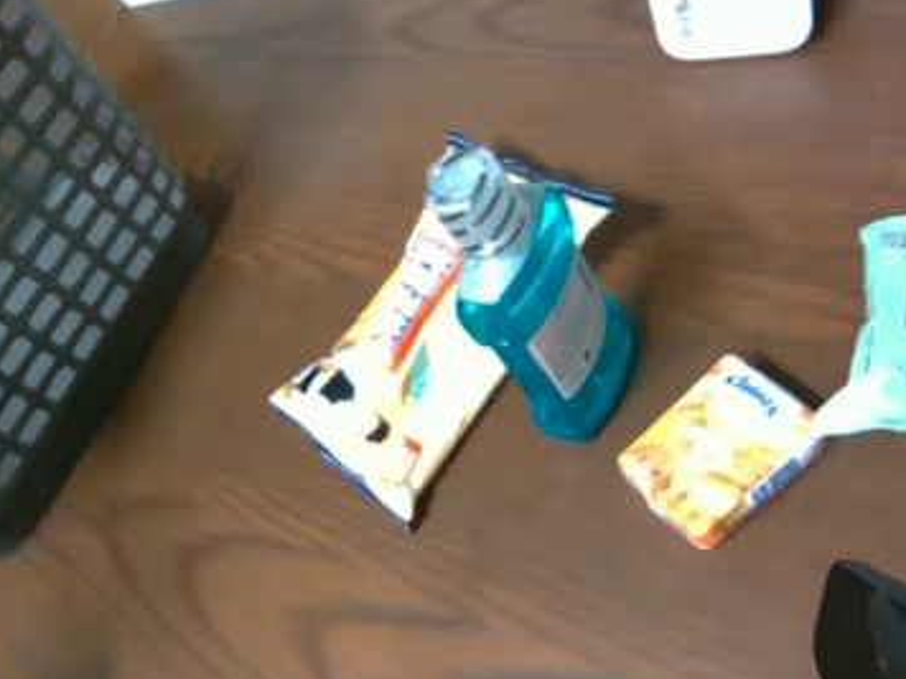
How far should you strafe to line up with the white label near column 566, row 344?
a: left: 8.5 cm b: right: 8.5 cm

b

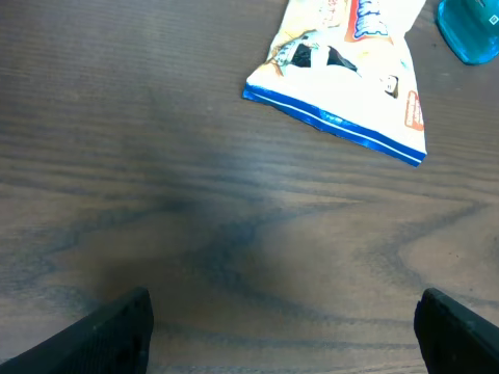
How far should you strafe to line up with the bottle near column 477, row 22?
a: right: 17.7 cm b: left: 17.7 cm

a

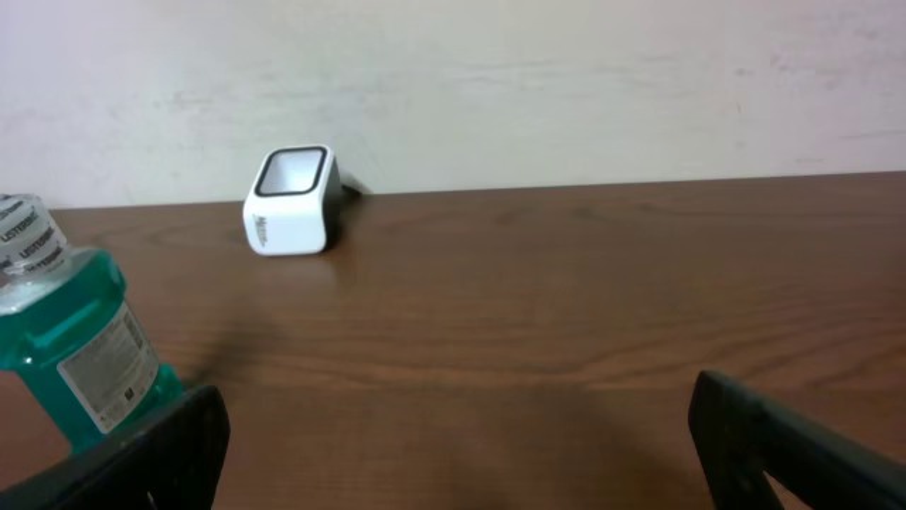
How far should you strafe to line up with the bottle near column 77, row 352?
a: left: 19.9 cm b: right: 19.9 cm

a

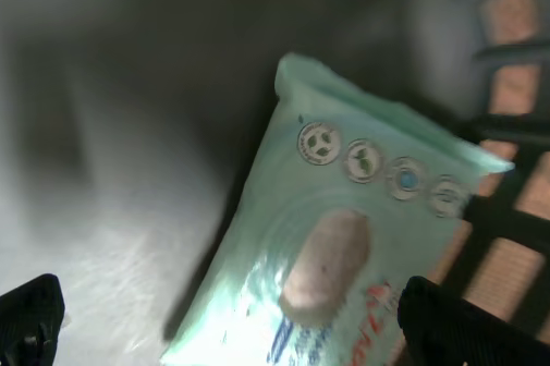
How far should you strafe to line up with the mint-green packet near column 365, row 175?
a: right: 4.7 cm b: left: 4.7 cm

a

